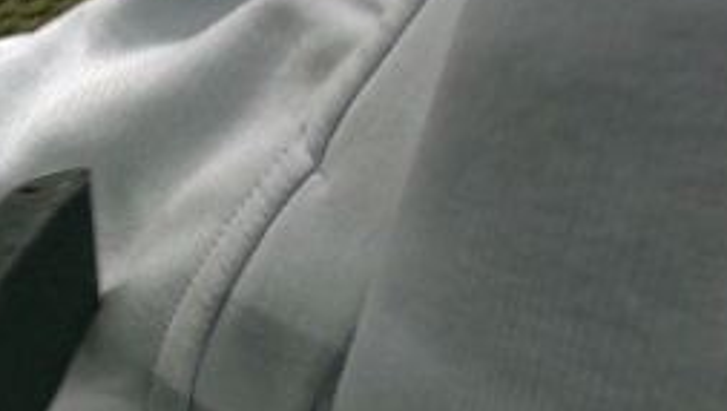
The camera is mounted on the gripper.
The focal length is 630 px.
[request] Camera-to-spot at pixel x=222, y=76 range?
[reply] 80 mm.
[request] What distance is the spot at pixel x=257, y=176 from the camera at?
[reply] 76 mm.
[request] Can you estimate how far the spot at pixel x=176, y=211 is from the spot at pixel x=199, y=173?
[reply] 6 mm.
